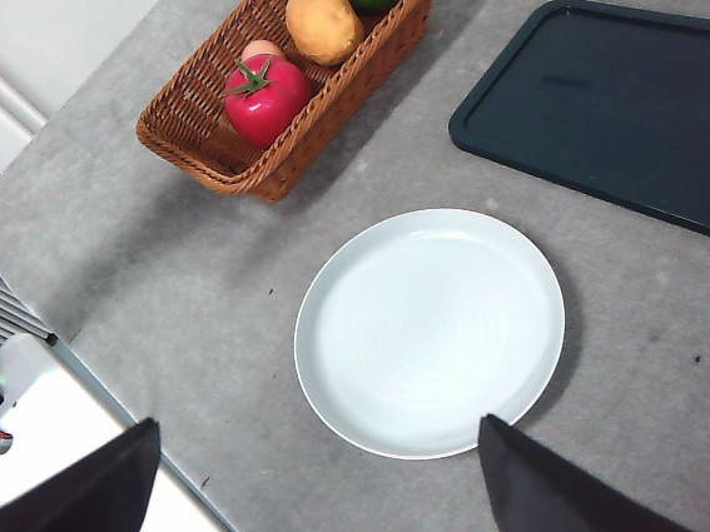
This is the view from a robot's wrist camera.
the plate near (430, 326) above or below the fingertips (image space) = above
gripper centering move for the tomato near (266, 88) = 4.6 cm left, 6.5 cm up
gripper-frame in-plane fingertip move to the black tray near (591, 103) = 20.4 cm right, 5.5 cm up
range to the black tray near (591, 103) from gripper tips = 40.5 cm
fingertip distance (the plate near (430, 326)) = 28.6 cm
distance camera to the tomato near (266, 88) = 48.5 cm
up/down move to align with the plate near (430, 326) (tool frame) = 9.0 cm down
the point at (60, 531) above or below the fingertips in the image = below
